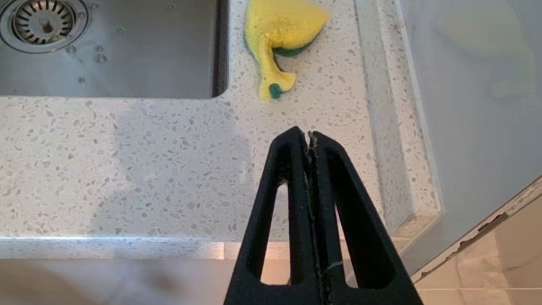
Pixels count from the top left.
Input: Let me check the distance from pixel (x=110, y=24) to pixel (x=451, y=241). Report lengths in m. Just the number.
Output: 0.53
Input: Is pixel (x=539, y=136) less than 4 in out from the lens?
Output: no
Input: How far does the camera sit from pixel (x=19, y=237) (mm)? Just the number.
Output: 264
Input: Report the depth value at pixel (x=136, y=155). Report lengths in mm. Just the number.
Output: 292
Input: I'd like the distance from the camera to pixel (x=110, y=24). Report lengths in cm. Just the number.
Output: 62
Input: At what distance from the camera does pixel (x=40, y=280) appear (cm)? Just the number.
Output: 32
